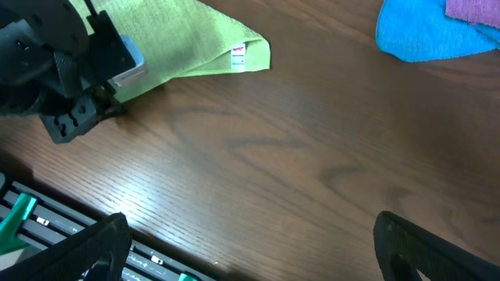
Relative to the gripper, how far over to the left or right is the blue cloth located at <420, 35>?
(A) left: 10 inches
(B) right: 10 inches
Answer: B
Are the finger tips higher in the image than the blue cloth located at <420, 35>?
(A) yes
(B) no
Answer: B
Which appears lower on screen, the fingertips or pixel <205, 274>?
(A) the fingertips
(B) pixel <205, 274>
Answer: B
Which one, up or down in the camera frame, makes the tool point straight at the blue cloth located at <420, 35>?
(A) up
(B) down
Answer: A
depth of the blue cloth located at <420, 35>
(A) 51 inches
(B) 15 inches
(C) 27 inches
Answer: B
